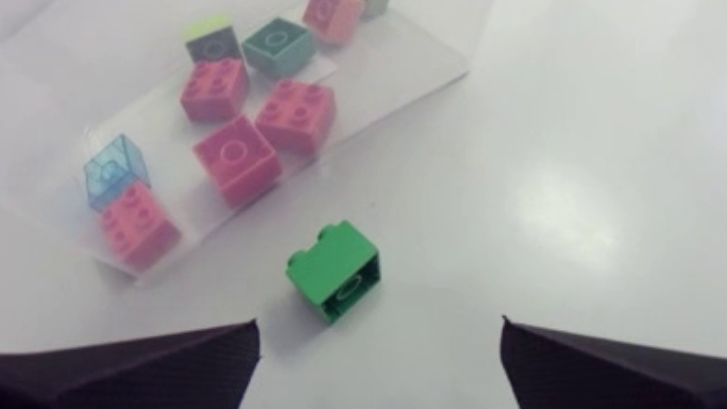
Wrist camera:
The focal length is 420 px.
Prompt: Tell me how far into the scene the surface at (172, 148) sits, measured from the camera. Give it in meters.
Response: 0.143

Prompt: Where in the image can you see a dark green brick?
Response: (335, 269)

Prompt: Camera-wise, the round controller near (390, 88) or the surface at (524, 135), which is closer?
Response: not in this picture

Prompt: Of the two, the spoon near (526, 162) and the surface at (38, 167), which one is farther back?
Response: no spoon in view

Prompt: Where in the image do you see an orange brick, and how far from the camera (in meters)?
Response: (333, 10), 0.141 meters

